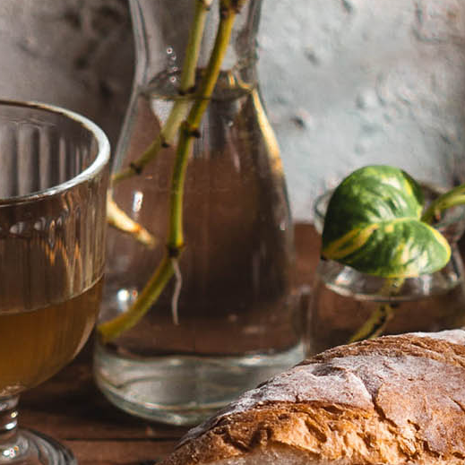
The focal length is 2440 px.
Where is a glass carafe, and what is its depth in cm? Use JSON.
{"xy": [196, 193], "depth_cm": 83.6}
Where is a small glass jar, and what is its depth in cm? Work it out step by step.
Pixel: (385, 297)
Opposite edges: (309, 316), (464, 275)
Size in pixels = sqrt((464 - 309)^2 + (316 - 275)^2) = 160 px
Real size ≈ 5.6 cm
Depth = focal length * real size / size in pixels = 2440 * 5.6 / 160 = 85.4 cm
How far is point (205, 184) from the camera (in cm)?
83.5
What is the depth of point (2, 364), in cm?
78.0
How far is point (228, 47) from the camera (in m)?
0.818
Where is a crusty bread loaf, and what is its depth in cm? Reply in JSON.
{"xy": [432, 460], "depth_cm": 72.9}
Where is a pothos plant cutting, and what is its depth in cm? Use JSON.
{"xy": [413, 210], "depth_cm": 81.8}
